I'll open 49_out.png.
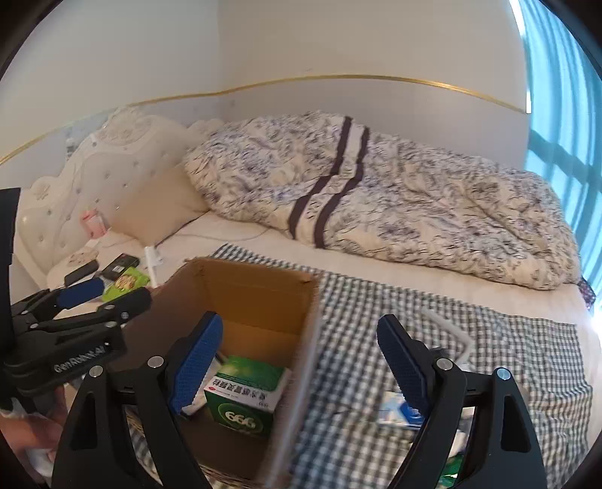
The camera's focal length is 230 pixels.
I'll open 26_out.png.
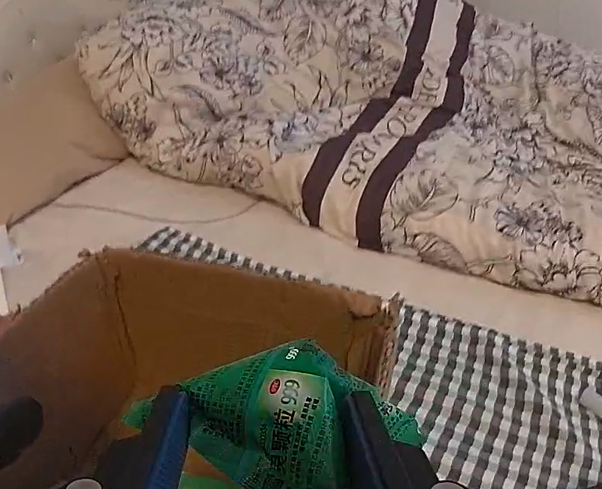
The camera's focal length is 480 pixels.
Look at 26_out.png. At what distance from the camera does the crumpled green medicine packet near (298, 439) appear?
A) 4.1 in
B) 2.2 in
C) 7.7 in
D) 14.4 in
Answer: A
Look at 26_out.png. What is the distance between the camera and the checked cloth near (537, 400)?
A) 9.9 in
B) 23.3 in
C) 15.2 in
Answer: C
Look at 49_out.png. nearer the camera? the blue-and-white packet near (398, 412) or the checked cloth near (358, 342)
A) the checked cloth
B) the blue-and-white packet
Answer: B
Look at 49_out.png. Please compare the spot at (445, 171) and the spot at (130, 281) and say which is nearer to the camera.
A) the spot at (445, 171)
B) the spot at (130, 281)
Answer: B
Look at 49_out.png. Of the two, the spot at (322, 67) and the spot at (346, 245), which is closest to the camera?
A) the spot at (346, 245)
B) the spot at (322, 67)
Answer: A
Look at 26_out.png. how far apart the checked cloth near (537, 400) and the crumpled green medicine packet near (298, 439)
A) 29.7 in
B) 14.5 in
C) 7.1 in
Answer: B
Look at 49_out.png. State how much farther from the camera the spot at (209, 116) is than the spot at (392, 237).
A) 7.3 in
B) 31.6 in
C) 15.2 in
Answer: B
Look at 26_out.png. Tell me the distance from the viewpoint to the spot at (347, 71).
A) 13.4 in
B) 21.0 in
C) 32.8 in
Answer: C
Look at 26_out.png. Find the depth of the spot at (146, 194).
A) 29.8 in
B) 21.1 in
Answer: A
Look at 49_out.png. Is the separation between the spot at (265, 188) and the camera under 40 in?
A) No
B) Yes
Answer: B
